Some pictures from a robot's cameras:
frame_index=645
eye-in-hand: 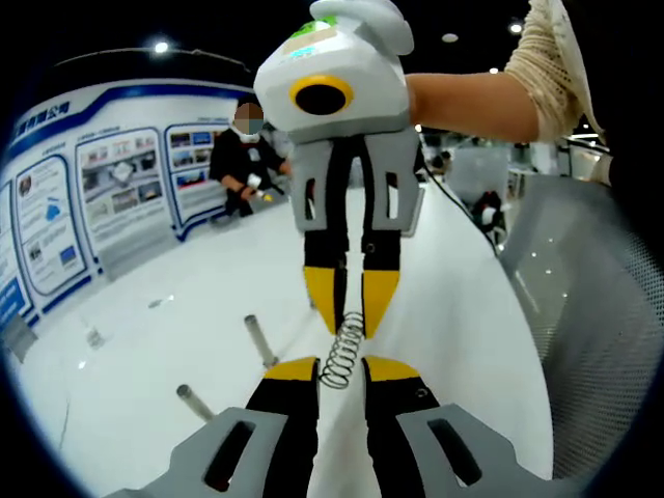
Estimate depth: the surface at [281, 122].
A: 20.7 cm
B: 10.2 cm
B: 10.2 cm
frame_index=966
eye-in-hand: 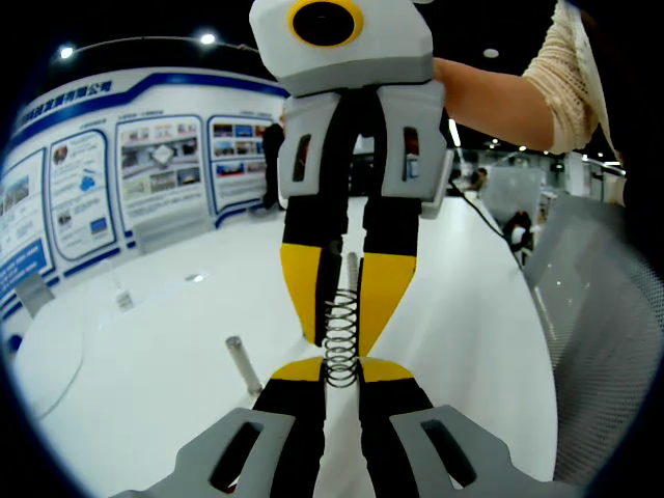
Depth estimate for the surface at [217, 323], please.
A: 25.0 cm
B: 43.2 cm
A: 25.0 cm
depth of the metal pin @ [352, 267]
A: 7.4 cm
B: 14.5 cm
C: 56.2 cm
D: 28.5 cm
D: 28.5 cm
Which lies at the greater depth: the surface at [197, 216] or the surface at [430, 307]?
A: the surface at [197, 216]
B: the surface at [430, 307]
A: the surface at [197, 216]
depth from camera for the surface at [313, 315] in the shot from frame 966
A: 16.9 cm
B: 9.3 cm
B: 9.3 cm
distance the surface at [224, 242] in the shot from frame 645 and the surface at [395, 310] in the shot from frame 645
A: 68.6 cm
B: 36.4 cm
A: 68.6 cm
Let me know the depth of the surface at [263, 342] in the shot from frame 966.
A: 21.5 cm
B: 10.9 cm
A: 21.5 cm
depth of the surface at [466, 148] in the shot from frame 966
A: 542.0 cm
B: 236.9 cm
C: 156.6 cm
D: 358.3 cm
D: 358.3 cm
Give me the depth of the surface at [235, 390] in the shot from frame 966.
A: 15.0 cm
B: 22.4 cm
A: 15.0 cm
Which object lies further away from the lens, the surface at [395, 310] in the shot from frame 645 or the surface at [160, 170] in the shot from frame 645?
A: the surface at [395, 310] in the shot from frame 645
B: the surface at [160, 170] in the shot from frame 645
B: the surface at [160, 170] in the shot from frame 645
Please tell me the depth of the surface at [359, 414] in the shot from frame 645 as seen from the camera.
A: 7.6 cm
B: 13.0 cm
B: 13.0 cm
